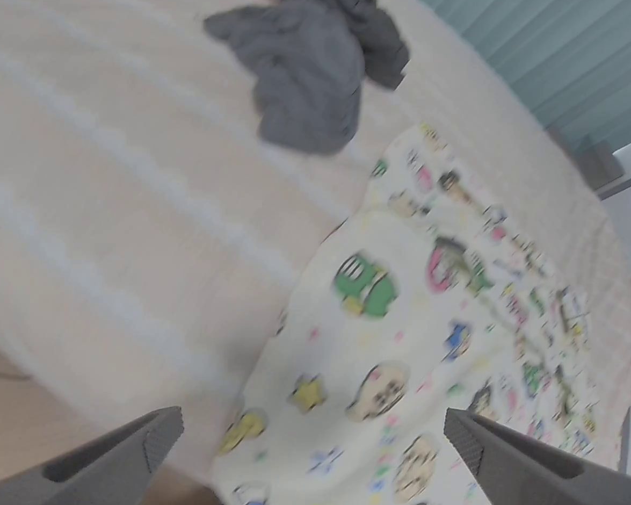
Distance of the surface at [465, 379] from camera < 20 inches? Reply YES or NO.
YES

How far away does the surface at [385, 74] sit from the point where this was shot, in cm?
about 33.0 centimeters

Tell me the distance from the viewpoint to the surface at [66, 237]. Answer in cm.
about 13.2 centimeters

